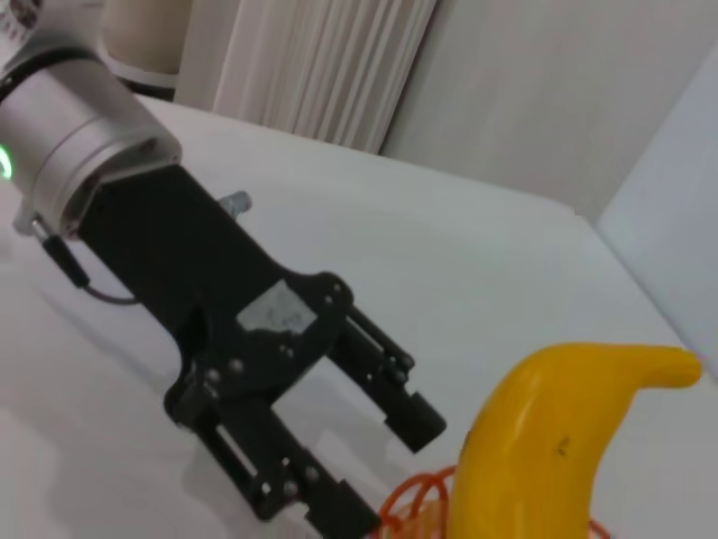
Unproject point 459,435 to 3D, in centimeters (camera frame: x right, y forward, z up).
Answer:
(4.9, 35.7, -8.6)

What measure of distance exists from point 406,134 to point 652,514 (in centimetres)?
145.3

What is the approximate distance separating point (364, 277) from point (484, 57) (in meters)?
1.064

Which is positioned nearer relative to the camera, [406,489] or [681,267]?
[406,489]

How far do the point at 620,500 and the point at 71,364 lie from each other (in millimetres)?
282

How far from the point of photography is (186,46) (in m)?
1.659

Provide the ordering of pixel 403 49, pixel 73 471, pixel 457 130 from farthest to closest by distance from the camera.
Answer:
1. pixel 403 49
2. pixel 457 130
3. pixel 73 471

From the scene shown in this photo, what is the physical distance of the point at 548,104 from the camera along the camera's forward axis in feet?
3.704

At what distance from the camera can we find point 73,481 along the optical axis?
0.862ft

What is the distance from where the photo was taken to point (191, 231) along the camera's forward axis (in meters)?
0.246

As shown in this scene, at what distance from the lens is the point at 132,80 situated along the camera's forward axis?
1722 mm

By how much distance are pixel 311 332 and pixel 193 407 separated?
0.151 ft

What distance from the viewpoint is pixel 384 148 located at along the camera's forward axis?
6.149 feet

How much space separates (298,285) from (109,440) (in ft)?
0.359

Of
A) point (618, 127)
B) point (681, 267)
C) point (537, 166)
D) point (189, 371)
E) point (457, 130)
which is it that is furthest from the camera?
point (457, 130)

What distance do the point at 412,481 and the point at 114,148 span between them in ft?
0.613

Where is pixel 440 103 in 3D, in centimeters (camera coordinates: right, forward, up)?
(17.0, 155.9, 38.2)

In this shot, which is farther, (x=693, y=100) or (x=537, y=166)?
(x=537, y=166)

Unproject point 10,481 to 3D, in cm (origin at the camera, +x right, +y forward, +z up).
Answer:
(-13.2, 25.4, -7.8)

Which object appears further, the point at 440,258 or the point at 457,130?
the point at 457,130

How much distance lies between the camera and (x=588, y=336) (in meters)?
0.486

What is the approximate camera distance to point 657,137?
0.612 m

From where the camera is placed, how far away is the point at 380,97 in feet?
5.828
